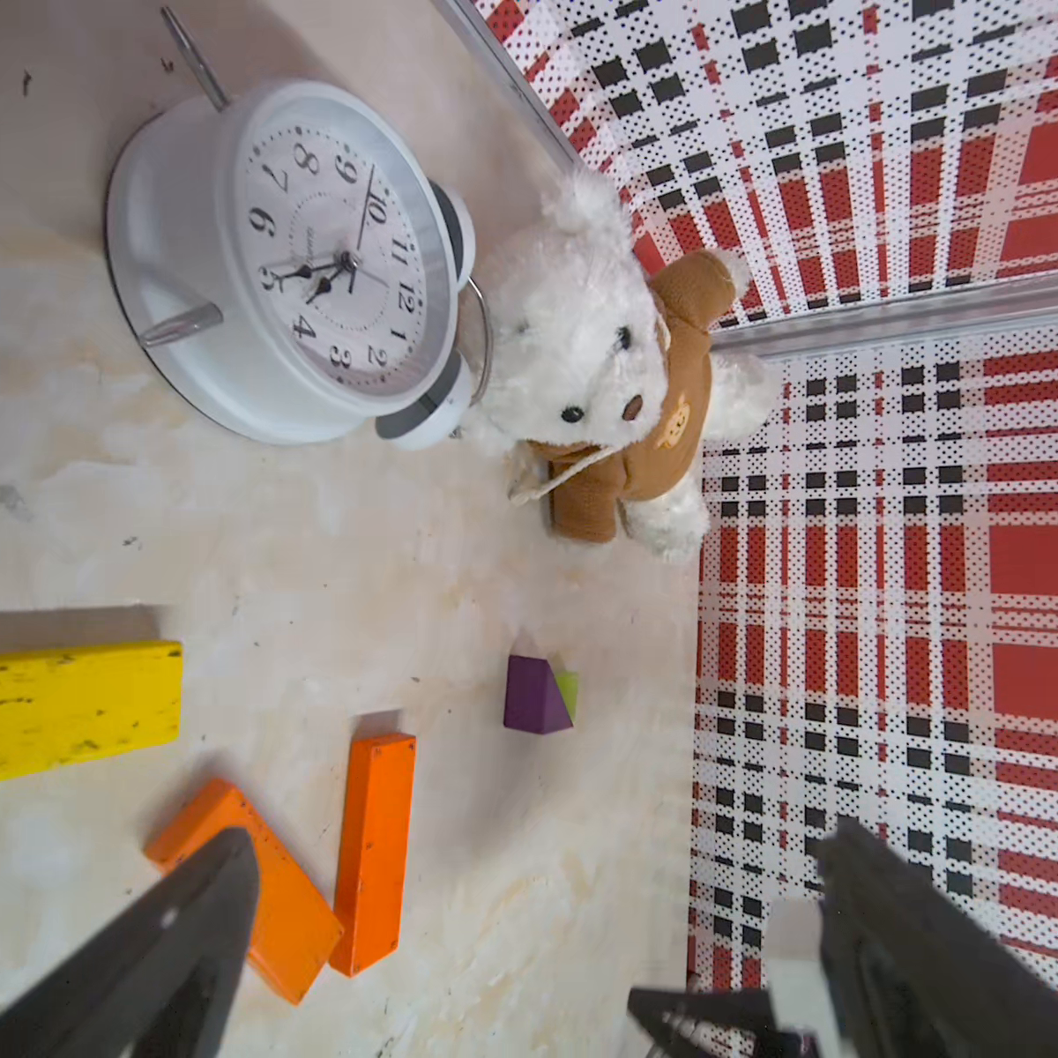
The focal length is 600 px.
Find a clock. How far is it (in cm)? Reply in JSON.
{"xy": [290, 251], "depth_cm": 19.3}
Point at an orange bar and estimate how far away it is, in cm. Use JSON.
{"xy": [383, 758], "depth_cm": 26.8}
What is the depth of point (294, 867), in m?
0.23
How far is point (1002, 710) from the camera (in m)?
0.60
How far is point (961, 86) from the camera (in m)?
0.41
